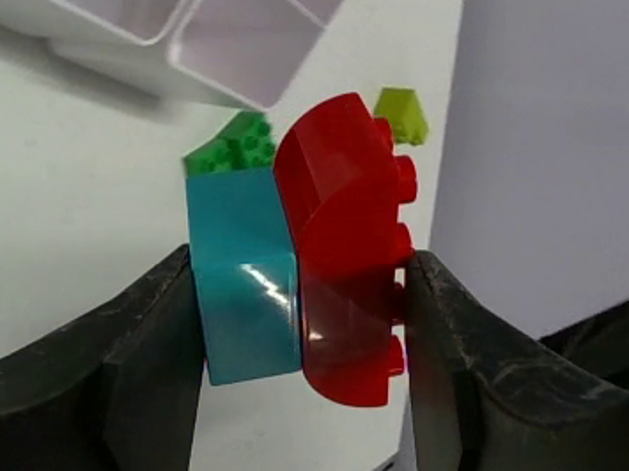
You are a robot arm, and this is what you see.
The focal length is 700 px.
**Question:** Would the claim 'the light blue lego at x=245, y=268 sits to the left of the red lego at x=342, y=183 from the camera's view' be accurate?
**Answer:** yes

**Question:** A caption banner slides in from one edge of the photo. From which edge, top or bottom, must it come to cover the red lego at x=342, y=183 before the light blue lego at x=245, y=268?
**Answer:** top

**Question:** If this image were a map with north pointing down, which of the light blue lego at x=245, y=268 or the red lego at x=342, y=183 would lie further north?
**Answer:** the light blue lego

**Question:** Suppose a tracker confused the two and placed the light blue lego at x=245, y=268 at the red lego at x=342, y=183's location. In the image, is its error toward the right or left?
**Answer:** right

